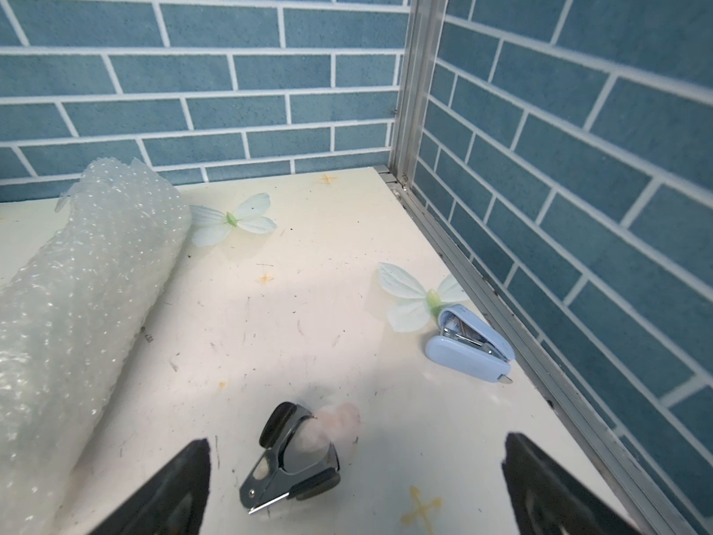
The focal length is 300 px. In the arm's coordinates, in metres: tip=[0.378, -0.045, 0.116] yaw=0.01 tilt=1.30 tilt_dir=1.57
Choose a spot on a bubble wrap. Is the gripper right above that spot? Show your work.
Bubble wrap: pixel (20, 393)
Where the gripper would land: (341, 526)
Offset right in the image ≈ -0.159 m
Offset up in the image ≈ 0.034 m
Image right, in the arm's axes = (cos(yaw), sin(yaw)) = (cos(0.01), sin(0.01)) = (1.000, 0.010)
Image up, in the arm's axes = (-sin(yaw), cos(yaw)) = (-0.010, 1.000)
Move = offset right * image right + offset up * image up = -0.159 * (1.000, 0.010) + 0.034 * (-0.010, 1.000) = (-0.159, 0.032) m
New position = tip + move = (0.378, -0.045) + (-0.159, 0.032) = (0.219, -0.013) m
Distance to move = sqrt((-0.159)^2 + 0.032^2) = 0.162 m
Lined up (within 0.02 m)? 0.162 >= 0.02, so no
